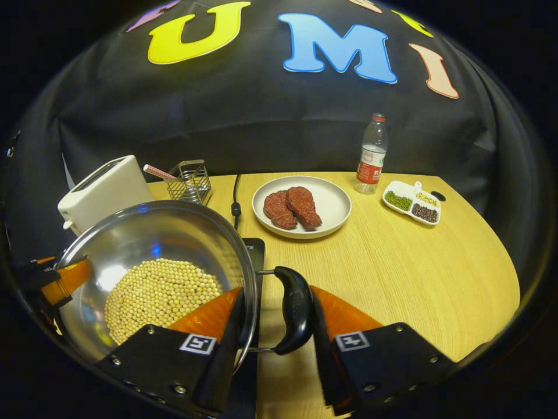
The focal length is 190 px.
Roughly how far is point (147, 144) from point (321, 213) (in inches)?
22.46

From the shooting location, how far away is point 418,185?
0.429 meters

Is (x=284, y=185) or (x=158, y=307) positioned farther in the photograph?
(x=284, y=185)

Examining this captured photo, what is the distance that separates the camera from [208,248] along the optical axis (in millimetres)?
203

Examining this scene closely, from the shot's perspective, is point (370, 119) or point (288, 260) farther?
point (370, 119)

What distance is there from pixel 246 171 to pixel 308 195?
24.0 cm

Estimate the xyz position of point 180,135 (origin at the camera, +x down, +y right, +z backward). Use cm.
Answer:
(-25.2, -29.1, -46.1)

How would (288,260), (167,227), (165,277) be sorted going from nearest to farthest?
(165,277) → (167,227) → (288,260)

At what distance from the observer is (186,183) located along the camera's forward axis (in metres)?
0.370

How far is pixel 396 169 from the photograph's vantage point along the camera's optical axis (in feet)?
1.767

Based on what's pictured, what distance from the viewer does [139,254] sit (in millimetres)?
209

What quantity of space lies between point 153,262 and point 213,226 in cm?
12.8

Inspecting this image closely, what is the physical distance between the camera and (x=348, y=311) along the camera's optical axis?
0.305 ft

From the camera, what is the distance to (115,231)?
0.191 metres

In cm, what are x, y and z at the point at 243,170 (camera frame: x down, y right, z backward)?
(-13.4, -10.6, -54.9)

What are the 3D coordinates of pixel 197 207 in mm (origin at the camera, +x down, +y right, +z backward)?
(-3, -93, -201)

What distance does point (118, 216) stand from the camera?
0.640 feet

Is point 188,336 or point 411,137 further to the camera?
point 411,137

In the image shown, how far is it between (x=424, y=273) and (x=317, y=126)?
0.479 m

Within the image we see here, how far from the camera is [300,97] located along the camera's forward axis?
416 millimetres

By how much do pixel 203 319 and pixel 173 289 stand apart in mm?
129

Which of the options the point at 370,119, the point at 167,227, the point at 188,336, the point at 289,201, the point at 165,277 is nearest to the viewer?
the point at 188,336

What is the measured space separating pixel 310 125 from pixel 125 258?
54.2 centimetres
